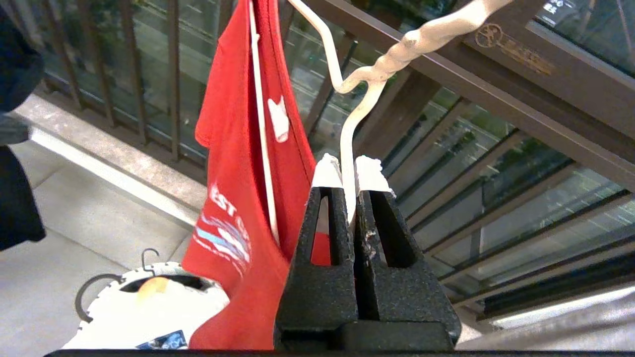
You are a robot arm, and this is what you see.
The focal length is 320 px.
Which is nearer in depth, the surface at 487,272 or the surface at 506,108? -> surface at 506,108
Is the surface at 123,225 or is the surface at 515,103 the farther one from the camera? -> surface at 123,225
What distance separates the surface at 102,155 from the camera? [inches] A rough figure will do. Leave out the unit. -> 42
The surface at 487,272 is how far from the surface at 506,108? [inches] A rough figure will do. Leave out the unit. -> 24
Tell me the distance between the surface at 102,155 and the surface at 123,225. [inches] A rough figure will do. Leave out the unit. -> 11
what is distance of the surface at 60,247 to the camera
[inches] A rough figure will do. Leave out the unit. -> 43
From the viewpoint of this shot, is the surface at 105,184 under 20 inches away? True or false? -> false
